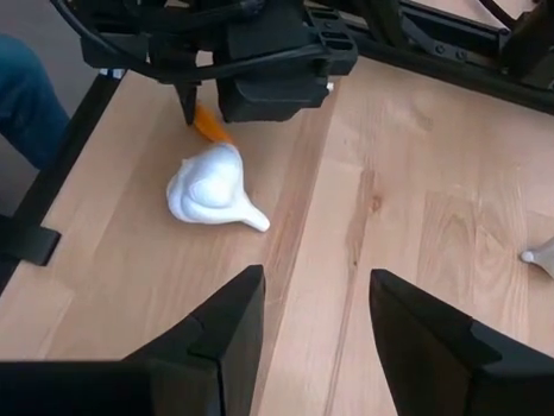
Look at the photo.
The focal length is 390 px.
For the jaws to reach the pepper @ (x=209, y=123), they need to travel 7.2 centimeters to the left, 1.5 centimeters up and 22.9 centimeters forward.
